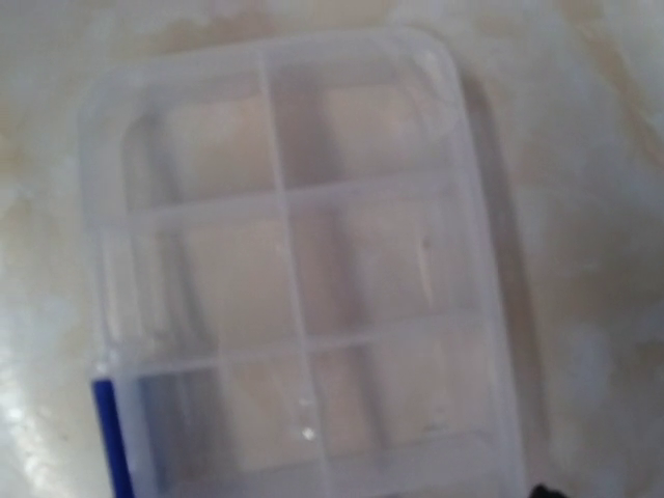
* **depth to the spot at pixel column 392, row 440 (cm):** 10
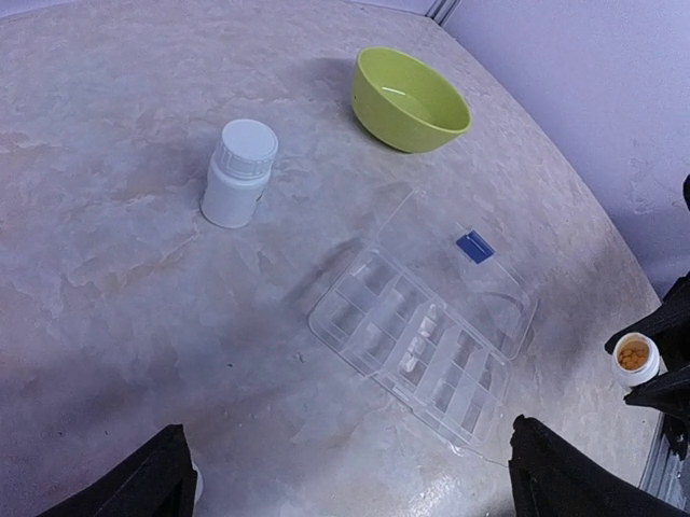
* **depth to the spot at pixel column 405, row 145 (cm):** 30
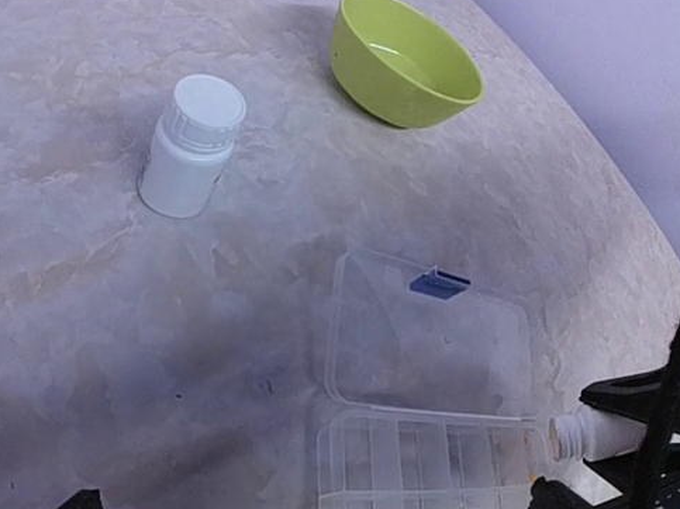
* **depth to the spot at pixel column 445, row 385 (cm):** 23
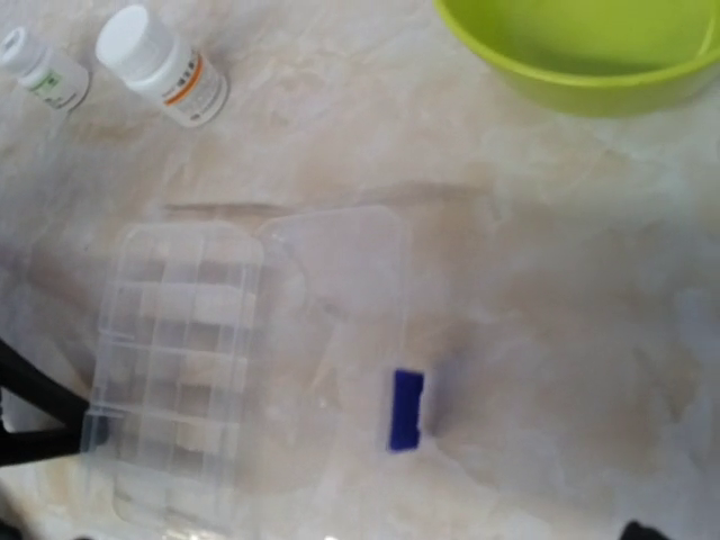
* **depth to the spot at pixel column 590, row 388 (cm):** 17
